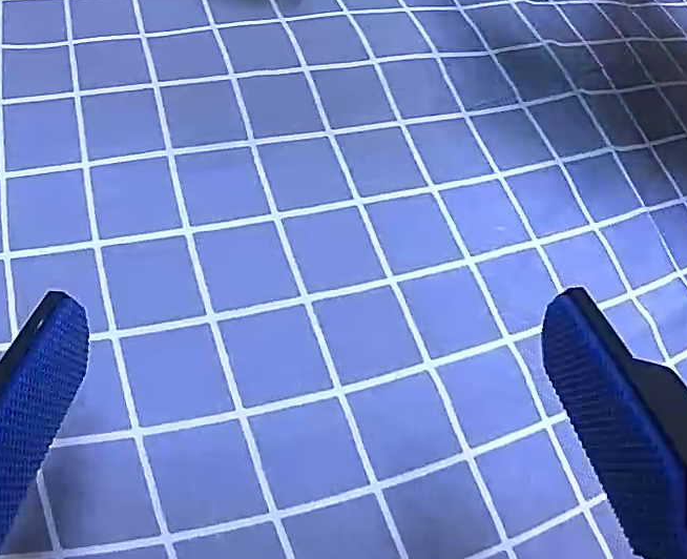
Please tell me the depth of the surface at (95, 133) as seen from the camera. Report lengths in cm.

Relative to the camera, the surface at (95, 133) sits at a depth of 18.5 cm.

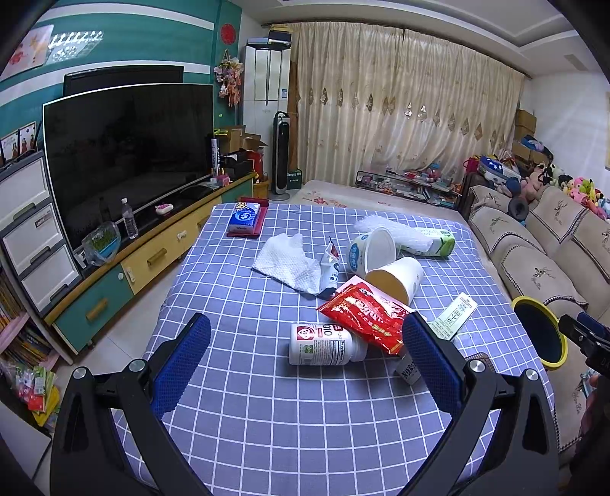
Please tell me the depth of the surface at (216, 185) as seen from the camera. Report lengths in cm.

Relative to the camera, the surface at (216, 185) sits at a depth of 172.3 cm.

